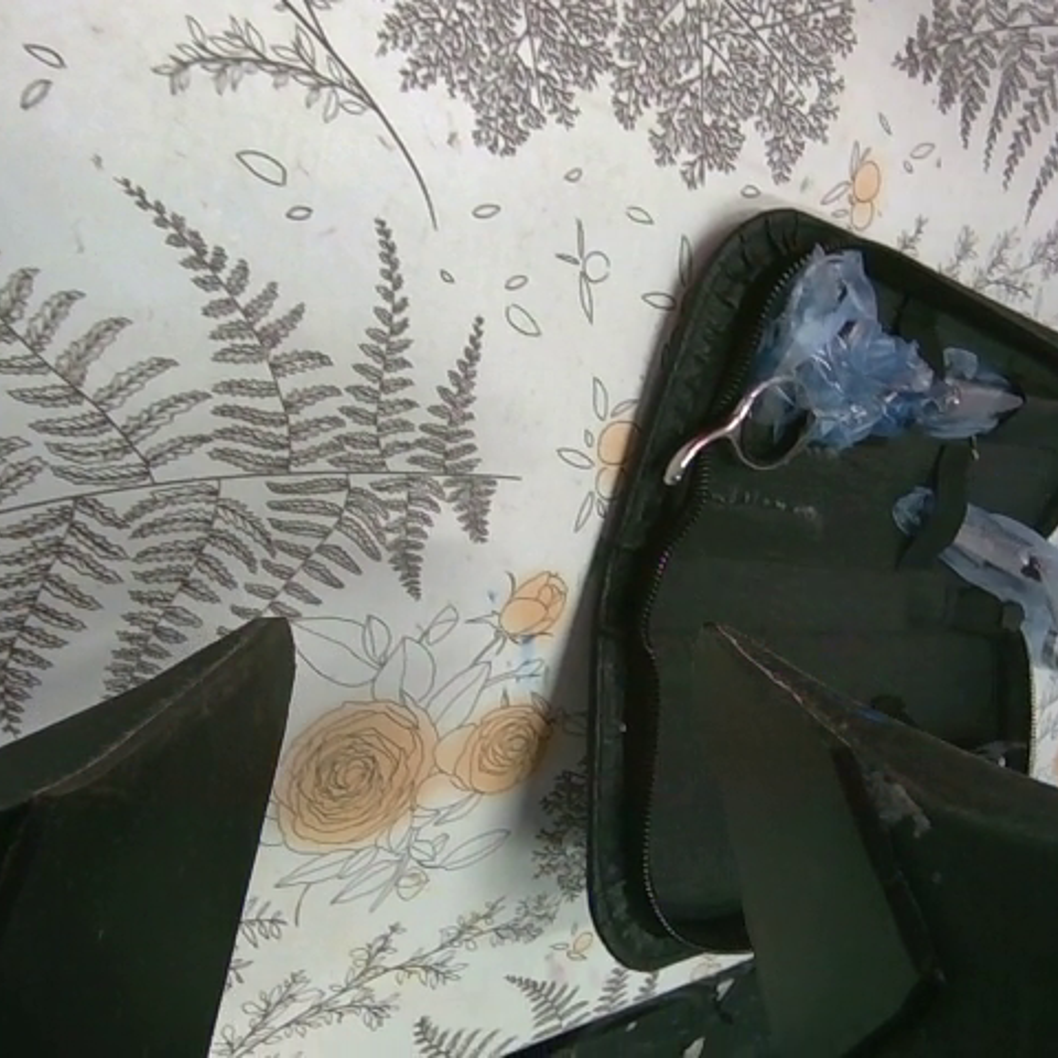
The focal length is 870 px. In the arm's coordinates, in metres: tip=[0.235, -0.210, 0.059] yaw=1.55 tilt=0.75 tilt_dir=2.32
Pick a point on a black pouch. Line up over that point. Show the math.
Black pouch: pixel (790, 556)
Going straight down, the gripper lands at: (383, 560)
Offset right in the image ≈ 0.116 m
Offset up in the image ≈ -0.022 m
Image right, in the arm's axes = (cos(yaw), sin(yaw)) = (cos(1.55), sin(1.55)) = (0.021, 1.000)
Image up, in the arm's axes = (-sin(yaw), cos(yaw)) = (-1.000, 0.021)
Move = offset right × image right + offset up × image up = 0.116 × (0.021, 1.000) + (-0.022) × (-1.000, 0.021) = (0.024, 0.116) m
New position = tip + move = (0.235, -0.210) + (0.024, 0.116) = (0.259, -0.094) m
Length of the move = √(0.024² + 0.116²) = 0.118 m
Lined up before moving (within 0.02 m)? 0.118 ≥ 0.02, so no
